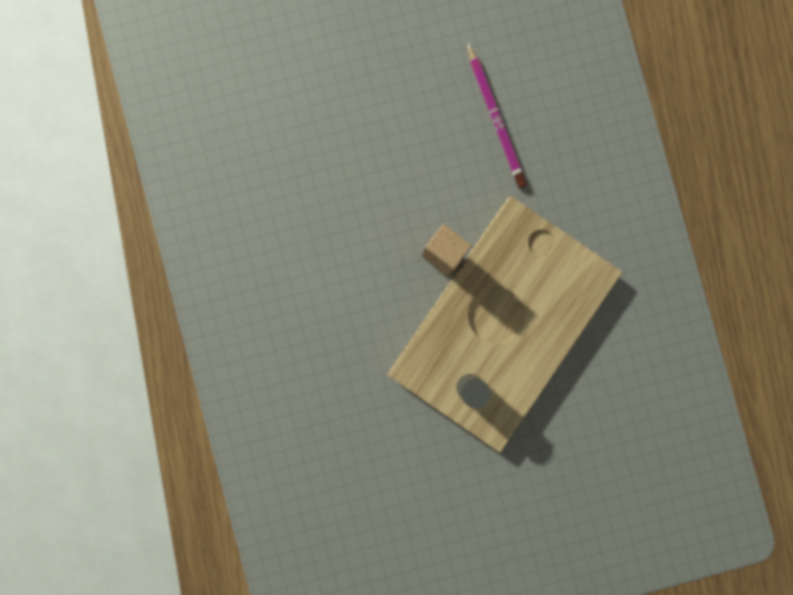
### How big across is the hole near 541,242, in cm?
1.9cm

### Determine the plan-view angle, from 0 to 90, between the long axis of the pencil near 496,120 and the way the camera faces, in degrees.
22°

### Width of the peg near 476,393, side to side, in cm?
1.9cm

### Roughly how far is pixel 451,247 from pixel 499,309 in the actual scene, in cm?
7.7cm

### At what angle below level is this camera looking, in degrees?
89°

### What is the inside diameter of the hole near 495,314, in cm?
4.0cm

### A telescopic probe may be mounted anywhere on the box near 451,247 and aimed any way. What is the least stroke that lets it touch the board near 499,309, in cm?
0.4cm

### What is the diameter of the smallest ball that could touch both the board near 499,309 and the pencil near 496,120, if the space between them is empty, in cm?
1.1cm

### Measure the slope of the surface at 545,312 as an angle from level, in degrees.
0°

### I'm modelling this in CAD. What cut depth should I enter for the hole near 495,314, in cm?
0.5cm

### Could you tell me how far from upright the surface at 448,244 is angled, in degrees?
90°

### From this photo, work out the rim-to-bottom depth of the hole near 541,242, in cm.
0.4cm

